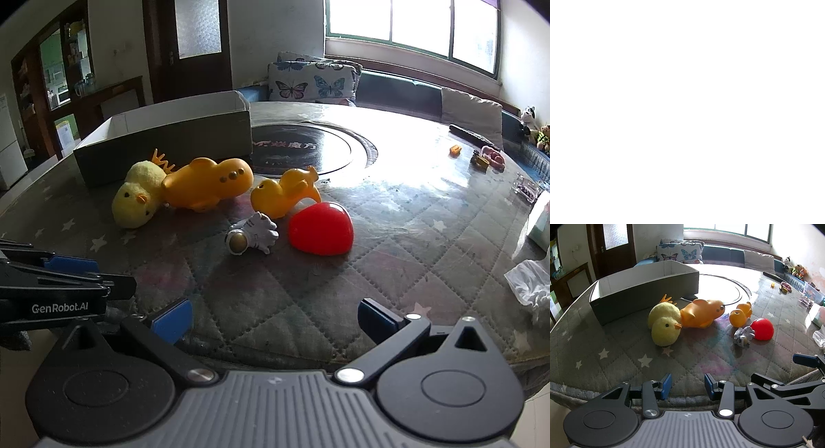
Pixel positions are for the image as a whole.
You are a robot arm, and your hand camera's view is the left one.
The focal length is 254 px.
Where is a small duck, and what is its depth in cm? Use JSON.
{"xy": [282, 193], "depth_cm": 24.2}
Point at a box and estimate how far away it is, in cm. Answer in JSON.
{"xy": [165, 145], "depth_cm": 32.0}
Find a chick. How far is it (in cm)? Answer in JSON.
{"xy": [137, 204], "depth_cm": 23.5}
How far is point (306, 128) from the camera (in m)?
0.479
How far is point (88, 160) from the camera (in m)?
0.295
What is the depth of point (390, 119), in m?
0.573
